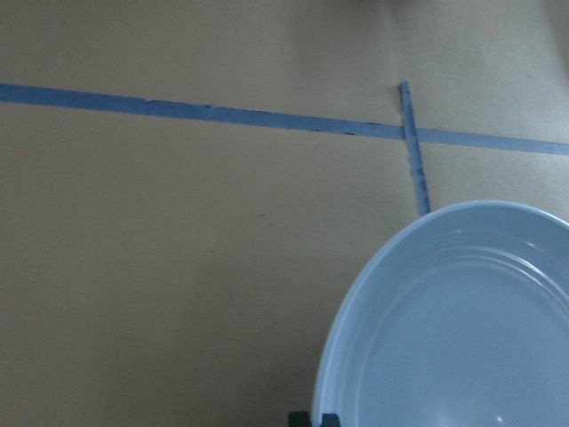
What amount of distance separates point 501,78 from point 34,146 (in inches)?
13.03

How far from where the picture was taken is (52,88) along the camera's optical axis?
8.14 inches

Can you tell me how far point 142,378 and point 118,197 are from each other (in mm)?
85

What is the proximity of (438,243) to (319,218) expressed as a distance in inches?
2.61

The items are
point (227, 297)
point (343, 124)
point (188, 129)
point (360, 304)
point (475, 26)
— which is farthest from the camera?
point (475, 26)

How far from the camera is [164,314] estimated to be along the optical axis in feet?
0.63

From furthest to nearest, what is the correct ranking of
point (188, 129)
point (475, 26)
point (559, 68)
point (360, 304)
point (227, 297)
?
point (559, 68) → point (475, 26) → point (188, 129) → point (227, 297) → point (360, 304)

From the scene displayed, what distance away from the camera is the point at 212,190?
8.63 inches

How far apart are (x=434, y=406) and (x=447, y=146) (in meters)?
0.17

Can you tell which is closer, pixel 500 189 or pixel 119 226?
pixel 119 226

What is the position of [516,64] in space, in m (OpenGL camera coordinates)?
(0.192, 0.126, -0.343)

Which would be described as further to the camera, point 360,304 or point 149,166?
point 149,166

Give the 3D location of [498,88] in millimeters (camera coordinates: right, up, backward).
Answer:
(168, 100, -325)

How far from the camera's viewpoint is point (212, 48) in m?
0.25

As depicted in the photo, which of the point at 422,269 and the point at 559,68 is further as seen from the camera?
the point at 559,68

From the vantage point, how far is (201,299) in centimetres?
20.0

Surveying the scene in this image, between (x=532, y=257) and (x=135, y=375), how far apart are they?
0.671 ft

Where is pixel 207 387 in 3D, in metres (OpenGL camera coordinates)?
(-0.035, -0.078, -0.188)

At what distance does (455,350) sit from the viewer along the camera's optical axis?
0.21 m

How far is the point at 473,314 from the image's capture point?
0.691 feet

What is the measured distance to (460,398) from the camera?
204 millimetres

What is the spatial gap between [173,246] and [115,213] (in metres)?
0.03

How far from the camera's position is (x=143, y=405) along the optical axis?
0.590ft
